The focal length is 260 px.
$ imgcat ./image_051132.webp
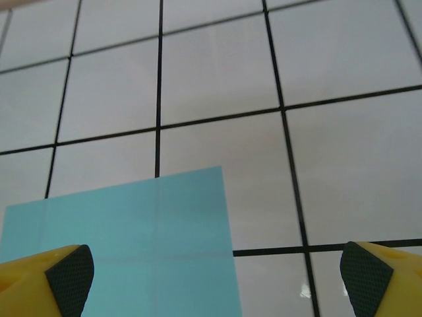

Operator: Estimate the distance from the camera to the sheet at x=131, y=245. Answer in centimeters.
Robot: I'd estimate 19 centimeters.
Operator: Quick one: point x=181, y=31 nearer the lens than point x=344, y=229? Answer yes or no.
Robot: no
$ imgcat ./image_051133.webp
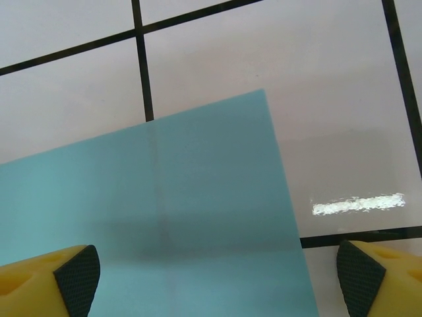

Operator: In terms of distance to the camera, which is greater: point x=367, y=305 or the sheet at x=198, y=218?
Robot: That would be the sheet at x=198, y=218.
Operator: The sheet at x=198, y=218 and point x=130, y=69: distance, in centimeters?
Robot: Somewhere around 7 centimeters.
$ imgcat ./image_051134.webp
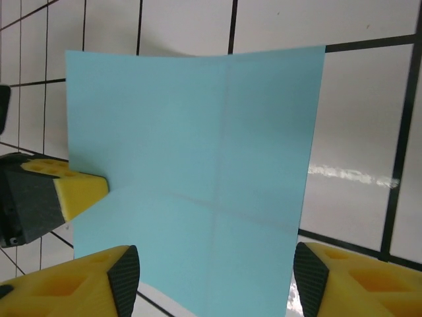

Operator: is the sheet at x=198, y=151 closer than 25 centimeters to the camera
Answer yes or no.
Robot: yes
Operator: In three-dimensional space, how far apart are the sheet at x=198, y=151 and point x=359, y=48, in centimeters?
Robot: It's about 11 centimeters.
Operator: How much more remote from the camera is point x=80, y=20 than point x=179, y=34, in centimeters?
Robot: Point x=80, y=20 is 9 centimeters farther back.
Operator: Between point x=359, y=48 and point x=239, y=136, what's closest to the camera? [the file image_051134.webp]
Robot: That's point x=359, y=48.
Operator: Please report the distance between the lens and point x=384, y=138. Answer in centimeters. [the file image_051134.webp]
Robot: I'd say 12 centimeters.
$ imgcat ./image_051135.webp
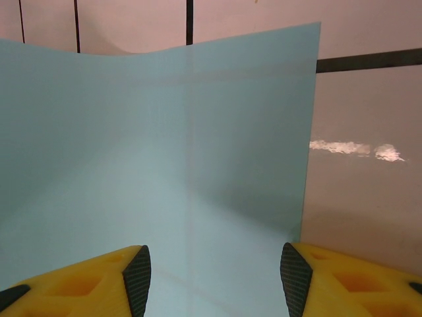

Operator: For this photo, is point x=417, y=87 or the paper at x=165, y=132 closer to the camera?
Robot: Point x=417, y=87 is closer.
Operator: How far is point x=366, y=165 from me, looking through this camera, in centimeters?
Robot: 8 centimeters.
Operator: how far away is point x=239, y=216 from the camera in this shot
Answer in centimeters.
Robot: That's 11 centimeters.
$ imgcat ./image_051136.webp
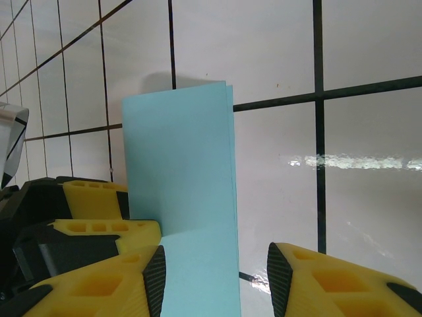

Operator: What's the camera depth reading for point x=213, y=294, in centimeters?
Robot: Approximately 18 centimeters.
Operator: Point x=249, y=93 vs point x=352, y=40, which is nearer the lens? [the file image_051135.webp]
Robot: Point x=352, y=40, by the look of it.
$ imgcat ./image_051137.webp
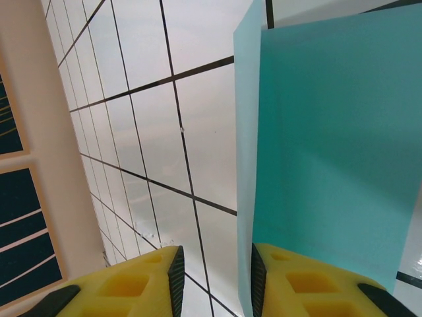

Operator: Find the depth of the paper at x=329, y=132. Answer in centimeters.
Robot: It's 11 centimeters away.
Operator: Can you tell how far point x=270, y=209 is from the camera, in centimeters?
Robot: Its depth is about 15 centimeters.
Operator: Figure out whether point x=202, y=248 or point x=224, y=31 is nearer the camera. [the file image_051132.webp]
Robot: Point x=202, y=248 is closest.
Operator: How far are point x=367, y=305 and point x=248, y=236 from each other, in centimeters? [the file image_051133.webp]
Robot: 4 centimeters
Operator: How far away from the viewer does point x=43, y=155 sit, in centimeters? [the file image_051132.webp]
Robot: That's 23 centimeters.
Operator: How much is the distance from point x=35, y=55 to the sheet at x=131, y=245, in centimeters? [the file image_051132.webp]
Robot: About 24 centimeters apart.
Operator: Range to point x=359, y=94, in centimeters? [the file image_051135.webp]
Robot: The depth is 7 centimeters.
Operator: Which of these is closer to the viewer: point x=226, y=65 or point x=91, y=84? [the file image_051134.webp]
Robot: Point x=226, y=65 is nearer the lens.
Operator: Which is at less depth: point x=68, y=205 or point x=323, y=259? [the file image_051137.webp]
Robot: Point x=323, y=259 is nearer the lens.
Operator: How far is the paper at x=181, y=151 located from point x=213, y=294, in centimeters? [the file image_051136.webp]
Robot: 10 centimeters or so.
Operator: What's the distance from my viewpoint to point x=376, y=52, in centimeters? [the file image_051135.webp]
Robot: I'd estimate 7 centimeters.
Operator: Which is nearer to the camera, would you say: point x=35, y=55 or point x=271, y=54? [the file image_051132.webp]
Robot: Point x=271, y=54.
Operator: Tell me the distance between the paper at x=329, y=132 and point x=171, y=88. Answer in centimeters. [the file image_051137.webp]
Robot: 14 centimeters
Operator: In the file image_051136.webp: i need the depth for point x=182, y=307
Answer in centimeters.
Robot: Its depth is about 19 centimeters.
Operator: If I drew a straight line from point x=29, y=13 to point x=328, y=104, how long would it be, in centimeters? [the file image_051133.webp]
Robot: Roughly 15 centimeters.
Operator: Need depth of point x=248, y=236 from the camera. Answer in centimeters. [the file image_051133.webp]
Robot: I'd say 10 centimeters.
